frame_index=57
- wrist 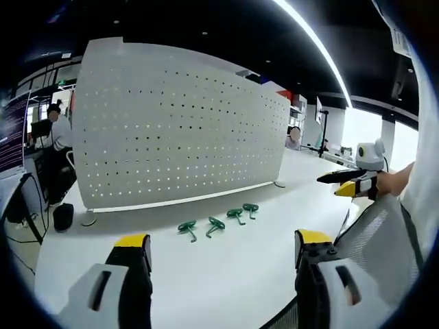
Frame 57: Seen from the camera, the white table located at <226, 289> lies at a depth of 0.163 metres.
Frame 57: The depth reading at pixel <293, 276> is 0.177 metres.
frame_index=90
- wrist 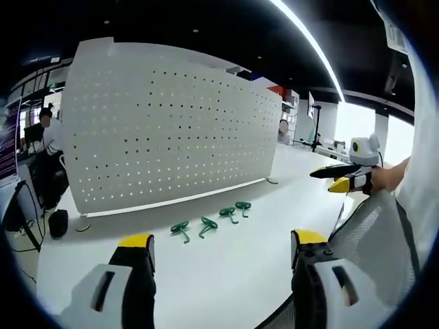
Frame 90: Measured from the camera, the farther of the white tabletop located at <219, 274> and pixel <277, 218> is pixel <277, 218>.
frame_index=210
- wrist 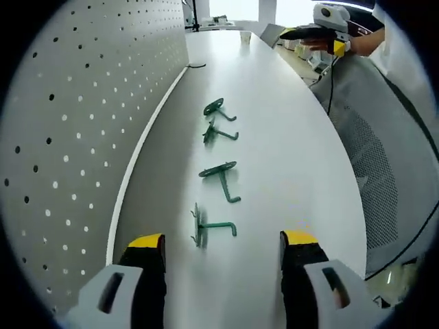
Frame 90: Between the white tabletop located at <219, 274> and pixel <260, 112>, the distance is 0.484 metres.
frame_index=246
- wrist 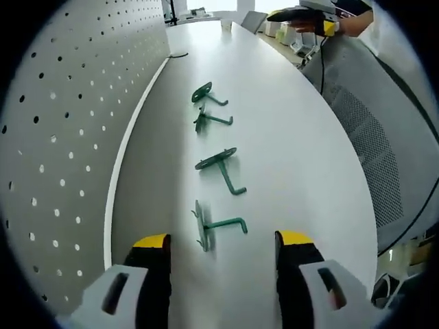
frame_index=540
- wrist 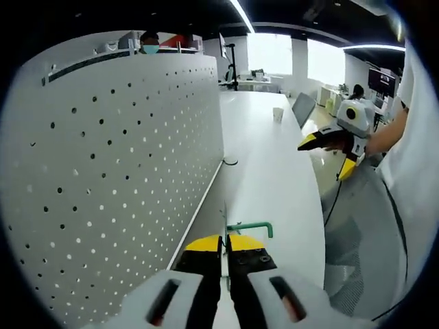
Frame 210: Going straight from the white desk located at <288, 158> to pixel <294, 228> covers 0.094 metres.
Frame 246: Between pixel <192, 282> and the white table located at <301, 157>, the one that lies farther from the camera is the white table located at <301, 157>.
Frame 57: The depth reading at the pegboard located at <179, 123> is 0.319 metres.
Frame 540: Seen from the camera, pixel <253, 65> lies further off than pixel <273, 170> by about 3.543 metres.
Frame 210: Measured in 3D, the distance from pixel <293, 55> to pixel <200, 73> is 4.415 metres.
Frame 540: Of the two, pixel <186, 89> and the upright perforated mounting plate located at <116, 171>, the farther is pixel <186, 89>.
